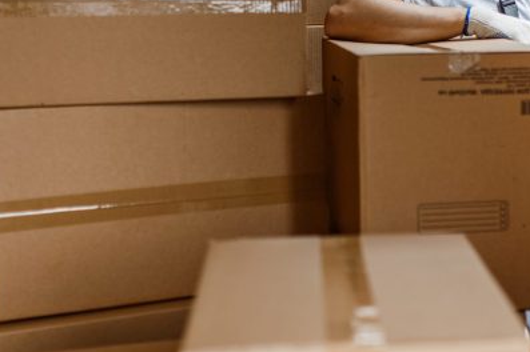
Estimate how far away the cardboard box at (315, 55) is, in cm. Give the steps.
Opposite edges: (315, 25), (313, 94)
Actual size ≈ 15.9 cm
Apparent size = √((315 - 313)² + (94 - 25)²) = 69 px
Focal length ≈ 1060 px
Depth = focal length · actual size / apparent size = 1060 · 15.9 / 69 = 244.3 cm
